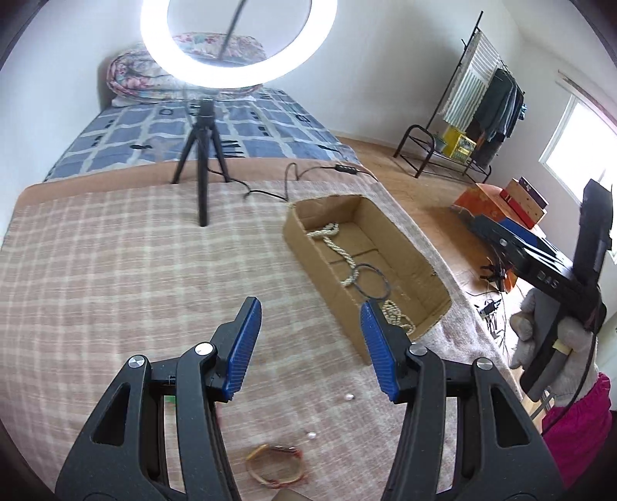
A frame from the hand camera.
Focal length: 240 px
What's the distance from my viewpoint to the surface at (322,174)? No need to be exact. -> The camera is 23 inches from the surface at (322,174).
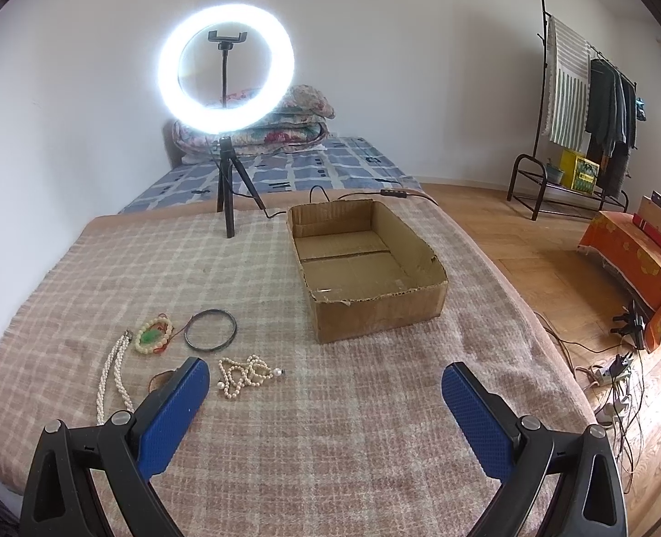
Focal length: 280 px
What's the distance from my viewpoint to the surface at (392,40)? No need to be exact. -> The camera is 51 inches from the surface at (392,40).
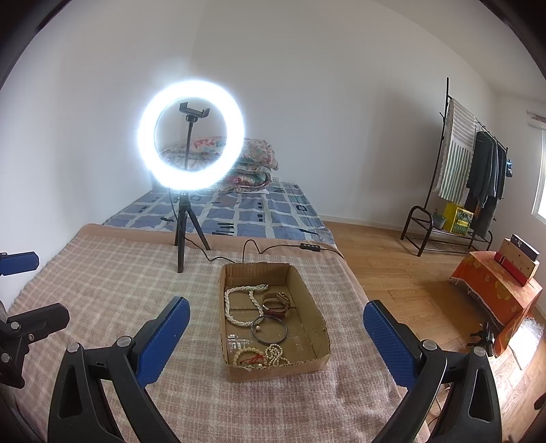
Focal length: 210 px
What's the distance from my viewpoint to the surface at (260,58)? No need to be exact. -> The camera is 49 inches from the surface at (260,58).
